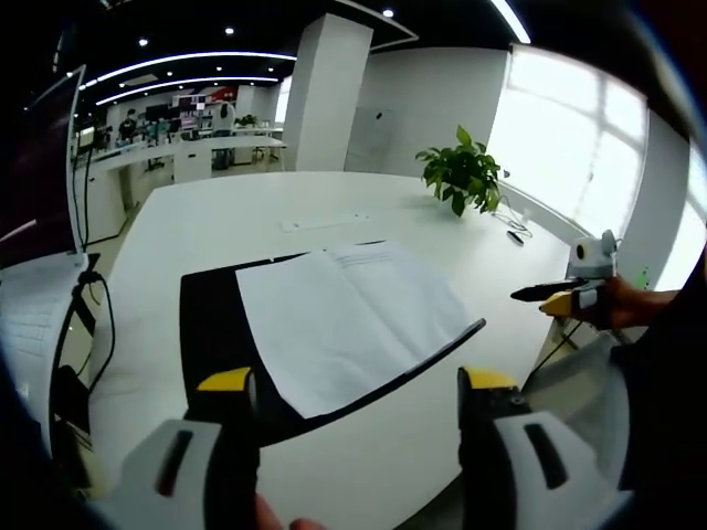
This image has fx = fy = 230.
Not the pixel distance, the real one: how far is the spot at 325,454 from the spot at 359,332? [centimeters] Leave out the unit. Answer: 17.9
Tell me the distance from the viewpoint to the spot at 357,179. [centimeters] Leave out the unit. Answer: 113.8
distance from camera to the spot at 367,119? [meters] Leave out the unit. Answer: 3.100
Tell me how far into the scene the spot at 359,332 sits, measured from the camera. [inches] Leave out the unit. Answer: 12.8
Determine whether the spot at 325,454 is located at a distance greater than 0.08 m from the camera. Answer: yep
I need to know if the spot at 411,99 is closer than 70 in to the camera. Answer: nope
